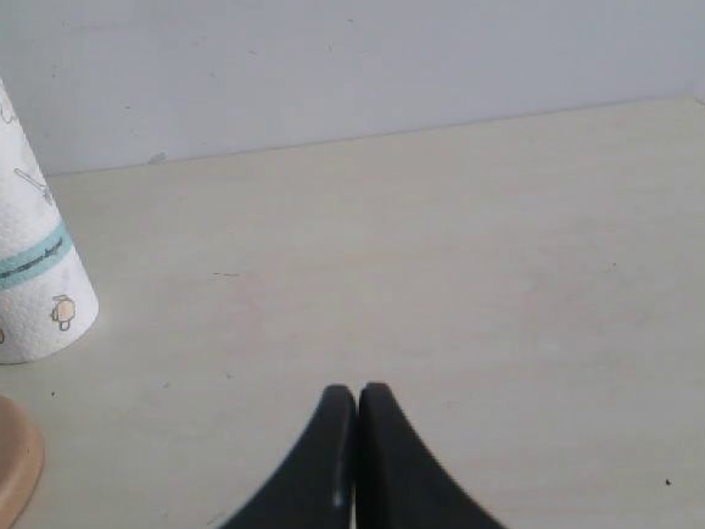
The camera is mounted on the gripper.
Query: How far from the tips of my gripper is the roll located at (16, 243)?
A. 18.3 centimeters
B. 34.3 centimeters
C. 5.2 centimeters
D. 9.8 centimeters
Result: B.
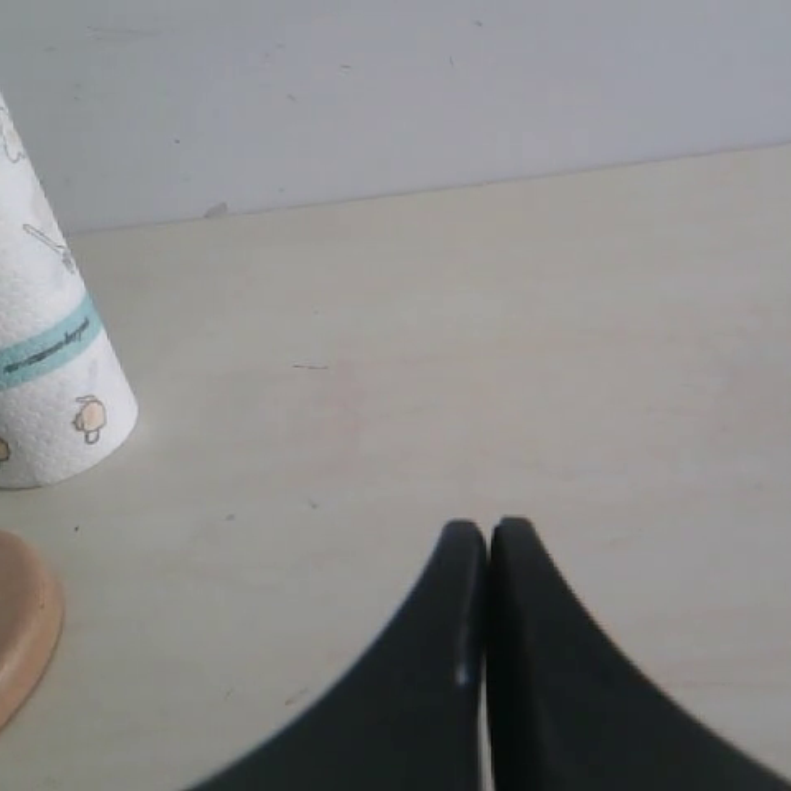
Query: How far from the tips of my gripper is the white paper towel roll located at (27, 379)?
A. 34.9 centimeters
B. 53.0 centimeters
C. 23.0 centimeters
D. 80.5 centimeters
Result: A.
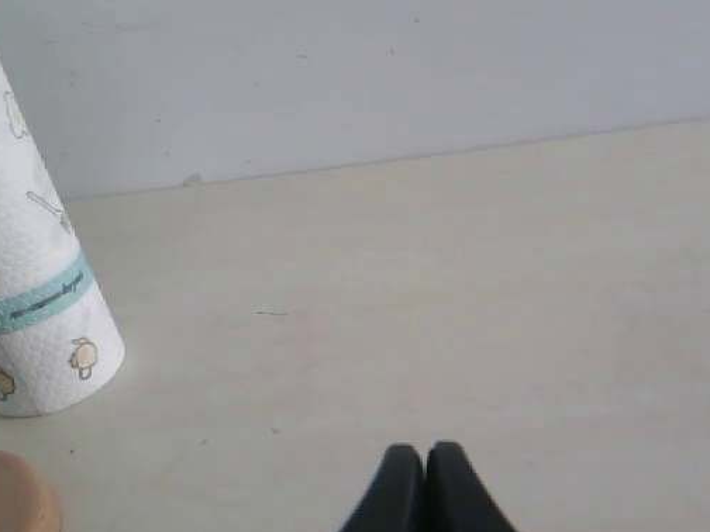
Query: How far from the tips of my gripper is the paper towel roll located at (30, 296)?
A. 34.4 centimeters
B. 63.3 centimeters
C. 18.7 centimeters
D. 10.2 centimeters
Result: A.
